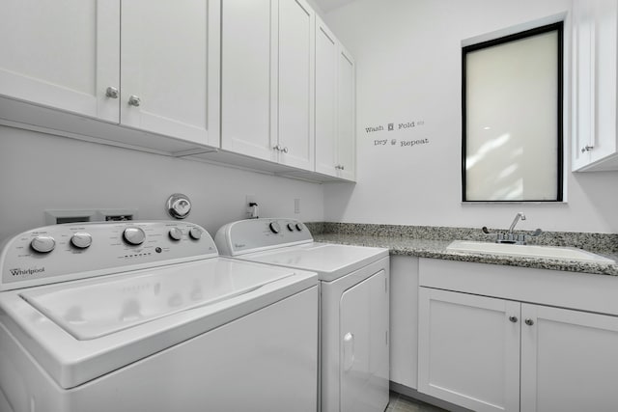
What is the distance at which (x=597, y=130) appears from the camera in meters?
1.33

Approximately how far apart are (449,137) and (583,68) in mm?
749

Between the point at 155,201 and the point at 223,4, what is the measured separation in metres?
0.91

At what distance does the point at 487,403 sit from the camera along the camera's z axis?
1406 millimetres

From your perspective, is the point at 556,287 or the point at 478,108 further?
the point at 478,108

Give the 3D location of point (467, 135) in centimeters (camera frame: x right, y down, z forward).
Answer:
(118, -52, 206)

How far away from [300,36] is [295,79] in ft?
0.94

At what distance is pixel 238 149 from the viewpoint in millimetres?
1271

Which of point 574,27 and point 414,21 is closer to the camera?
point 574,27

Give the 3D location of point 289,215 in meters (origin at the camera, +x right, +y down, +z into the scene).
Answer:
(-0.15, 0.07, 2.08)

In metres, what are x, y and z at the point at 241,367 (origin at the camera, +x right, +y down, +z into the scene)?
(-0.16, 0.38, 0.65)

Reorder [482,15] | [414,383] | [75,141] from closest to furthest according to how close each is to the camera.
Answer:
[75,141] < [414,383] < [482,15]

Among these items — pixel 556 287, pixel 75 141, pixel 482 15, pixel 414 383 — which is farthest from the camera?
pixel 482 15

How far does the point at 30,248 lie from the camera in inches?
29.6

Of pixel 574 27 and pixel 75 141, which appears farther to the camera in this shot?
pixel 574 27

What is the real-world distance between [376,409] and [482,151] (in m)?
1.80

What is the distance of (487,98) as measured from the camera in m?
2.01

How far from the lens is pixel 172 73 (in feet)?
3.32

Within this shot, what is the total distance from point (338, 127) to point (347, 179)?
0.42 m

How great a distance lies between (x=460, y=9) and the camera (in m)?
2.02

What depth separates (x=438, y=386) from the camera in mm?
1533

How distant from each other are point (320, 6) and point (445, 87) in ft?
4.55

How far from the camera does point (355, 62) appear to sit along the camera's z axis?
7.98 feet
